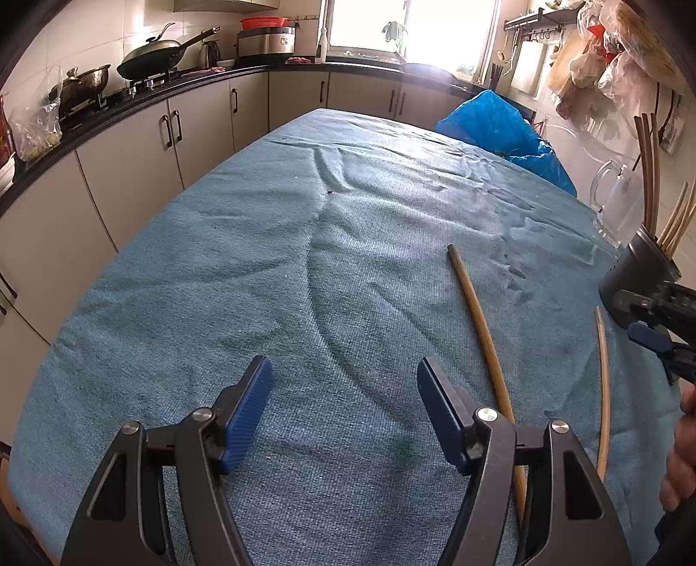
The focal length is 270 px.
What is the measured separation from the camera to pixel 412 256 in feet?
0.62

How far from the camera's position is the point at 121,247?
2.136ft

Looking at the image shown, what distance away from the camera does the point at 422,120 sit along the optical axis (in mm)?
1144

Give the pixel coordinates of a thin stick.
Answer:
[605,383]

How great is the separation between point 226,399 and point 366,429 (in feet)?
0.21

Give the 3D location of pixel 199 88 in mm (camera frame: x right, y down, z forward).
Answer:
(-575, -793, 700)

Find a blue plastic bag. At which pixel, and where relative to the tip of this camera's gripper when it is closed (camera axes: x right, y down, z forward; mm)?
(500, 131), offset (450, -499, 446)

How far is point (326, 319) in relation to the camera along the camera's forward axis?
0.15 metres

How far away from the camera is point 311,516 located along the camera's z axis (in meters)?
0.08

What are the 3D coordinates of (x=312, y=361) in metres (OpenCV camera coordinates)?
(-0.017, 0.035, 0.130)

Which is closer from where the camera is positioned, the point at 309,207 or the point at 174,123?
the point at 309,207

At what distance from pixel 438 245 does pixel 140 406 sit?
228 millimetres

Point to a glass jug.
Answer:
[617, 204]

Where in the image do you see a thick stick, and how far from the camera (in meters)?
(483,335), 0.149 meters

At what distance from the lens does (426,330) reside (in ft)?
0.49

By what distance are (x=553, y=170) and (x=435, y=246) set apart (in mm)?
548

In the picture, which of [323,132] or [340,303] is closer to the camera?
[340,303]

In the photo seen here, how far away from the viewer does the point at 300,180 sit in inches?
9.50

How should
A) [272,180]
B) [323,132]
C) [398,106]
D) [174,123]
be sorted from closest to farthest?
[272,180]
[323,132]
[174,123]
[398,106]

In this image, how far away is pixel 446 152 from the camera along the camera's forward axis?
0.37 m

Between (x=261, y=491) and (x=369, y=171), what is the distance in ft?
0.95
